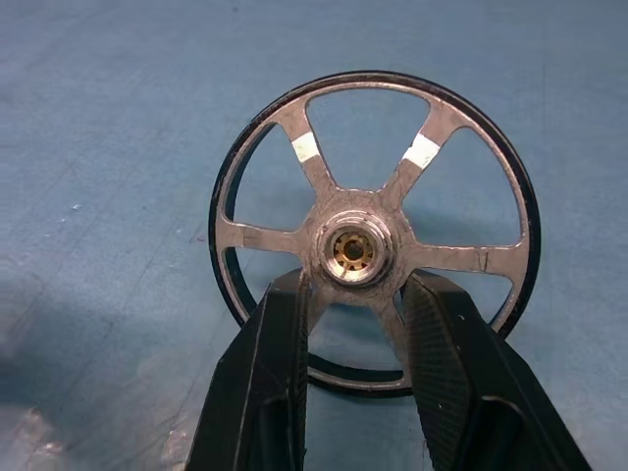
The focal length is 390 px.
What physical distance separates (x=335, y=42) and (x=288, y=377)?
0.23 meters

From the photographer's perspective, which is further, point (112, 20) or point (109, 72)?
point (112, 20)

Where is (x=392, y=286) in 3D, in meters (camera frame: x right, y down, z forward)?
(0.021, 0.012, 0.094)

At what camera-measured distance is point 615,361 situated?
0.12 meters

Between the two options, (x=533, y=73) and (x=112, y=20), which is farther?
(x=112, y=20)

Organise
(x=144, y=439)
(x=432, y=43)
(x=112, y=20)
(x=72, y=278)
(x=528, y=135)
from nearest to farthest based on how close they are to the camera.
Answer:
(x=144, y=439)
(x=72, y=278)
(x=528, y=135)
(x=432, y=43)
(x=112, y=20)

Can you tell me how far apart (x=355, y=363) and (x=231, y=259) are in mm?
52

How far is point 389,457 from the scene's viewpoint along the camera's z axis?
10.9 centimetres

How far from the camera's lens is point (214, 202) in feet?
0.34

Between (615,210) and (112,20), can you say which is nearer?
(615,210)

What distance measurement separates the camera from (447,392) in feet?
0.22

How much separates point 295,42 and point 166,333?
7.70 inches

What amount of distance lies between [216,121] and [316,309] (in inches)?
5.68

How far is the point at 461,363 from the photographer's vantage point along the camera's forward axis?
64 millimetres

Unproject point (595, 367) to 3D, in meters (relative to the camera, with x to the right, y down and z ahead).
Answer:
(0.094, 0.043, 0.125)

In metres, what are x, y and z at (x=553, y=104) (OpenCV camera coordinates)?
(0.129, -0.069, 0.200)

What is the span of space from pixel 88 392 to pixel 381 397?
9.8 centimetres

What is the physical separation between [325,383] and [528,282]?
0.208 feet

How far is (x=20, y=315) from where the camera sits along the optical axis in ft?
0.49

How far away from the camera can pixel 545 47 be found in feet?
0.74

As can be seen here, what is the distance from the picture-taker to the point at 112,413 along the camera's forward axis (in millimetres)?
126

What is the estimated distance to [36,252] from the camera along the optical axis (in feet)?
0.55

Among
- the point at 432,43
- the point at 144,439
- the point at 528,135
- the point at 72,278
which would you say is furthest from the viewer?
the point at 432,43
